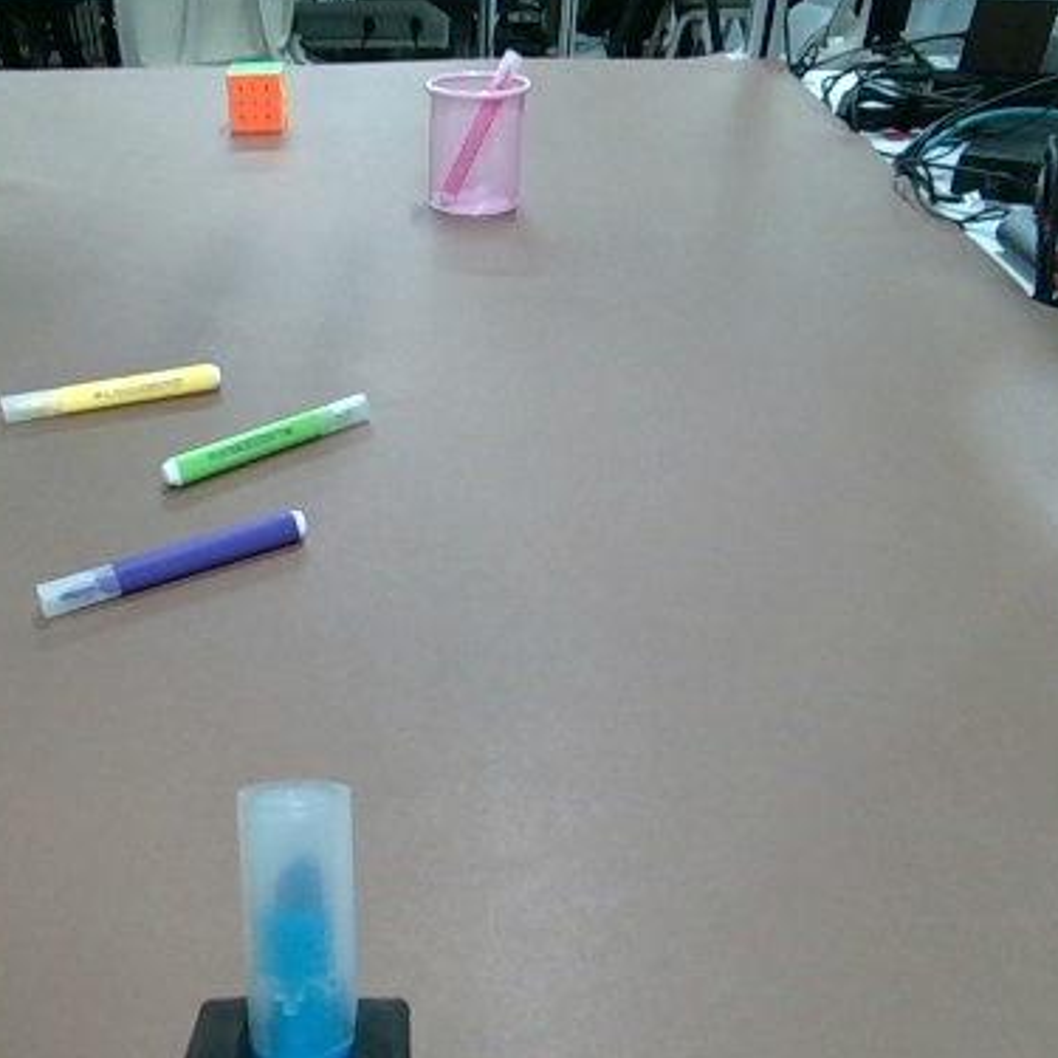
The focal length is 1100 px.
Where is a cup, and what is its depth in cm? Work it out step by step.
Location: (478, 122)
Edge pixels: (430, 143), (520, 143)
Apparent size = 520 - 430 = 90 px
Physical size ≈ 7.6 cm
Depth = focal length × physical size / apparent size = 1100 × 7.6 / 90 = 92.9 cm
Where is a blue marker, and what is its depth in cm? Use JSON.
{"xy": [292, 822], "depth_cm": 14.4}
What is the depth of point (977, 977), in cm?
33.2
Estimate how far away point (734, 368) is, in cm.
68.7
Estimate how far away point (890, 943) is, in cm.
34.3
